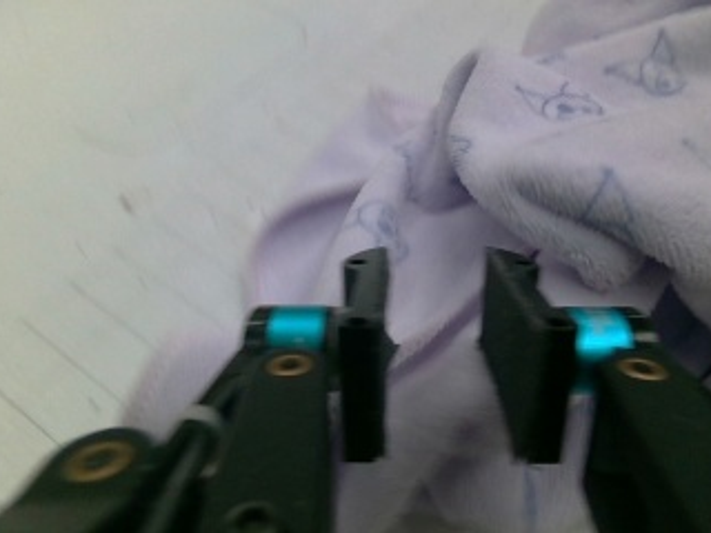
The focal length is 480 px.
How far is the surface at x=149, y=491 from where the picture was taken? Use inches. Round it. Around 2 in.
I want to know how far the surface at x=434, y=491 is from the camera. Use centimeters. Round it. Around 15 cm.
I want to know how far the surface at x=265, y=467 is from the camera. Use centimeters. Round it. Around 5 cm.
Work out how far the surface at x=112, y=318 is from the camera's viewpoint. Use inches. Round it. Around 7 in.
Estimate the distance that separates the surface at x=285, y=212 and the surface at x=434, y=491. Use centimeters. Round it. Around 13 cm.
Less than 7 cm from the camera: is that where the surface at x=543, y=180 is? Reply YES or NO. NO.
